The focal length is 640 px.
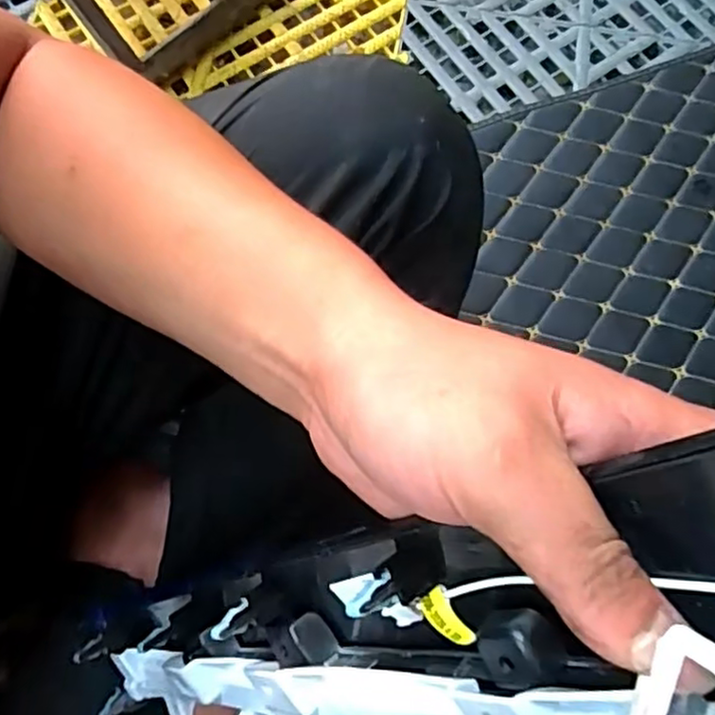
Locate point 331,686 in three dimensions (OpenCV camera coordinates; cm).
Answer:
(-1.0, 11.4, 25.0)

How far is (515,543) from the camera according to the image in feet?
0.513

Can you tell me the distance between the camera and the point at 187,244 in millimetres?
227

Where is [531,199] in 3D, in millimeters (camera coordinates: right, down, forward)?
(172, -161, 617)

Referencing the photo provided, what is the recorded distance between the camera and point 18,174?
0.843ft

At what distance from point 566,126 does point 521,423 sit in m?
0.558

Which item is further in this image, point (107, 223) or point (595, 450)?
point (107, 223)

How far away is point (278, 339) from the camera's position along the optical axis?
0.692 feet

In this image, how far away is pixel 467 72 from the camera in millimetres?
651

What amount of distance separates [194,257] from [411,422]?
109mm

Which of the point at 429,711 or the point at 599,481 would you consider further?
the point at 429,711

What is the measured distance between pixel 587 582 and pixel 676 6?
75.3 cm

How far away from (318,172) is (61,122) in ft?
0.362

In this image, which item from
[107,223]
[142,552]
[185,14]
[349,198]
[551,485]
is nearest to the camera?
[551,485]

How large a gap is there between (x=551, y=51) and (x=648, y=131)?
13.6cm

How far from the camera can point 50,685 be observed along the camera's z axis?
409 millimetres

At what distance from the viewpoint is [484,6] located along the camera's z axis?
66.0 centimetres

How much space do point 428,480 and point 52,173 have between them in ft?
0.649

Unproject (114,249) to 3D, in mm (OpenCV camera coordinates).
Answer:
(-97, -44, 247)

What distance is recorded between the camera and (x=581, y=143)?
0.623 meters

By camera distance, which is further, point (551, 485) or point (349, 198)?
point (349, 198)

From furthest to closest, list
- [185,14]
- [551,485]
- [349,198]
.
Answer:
[185,14], [349,198], [551,485]

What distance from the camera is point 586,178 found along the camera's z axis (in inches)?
24.38
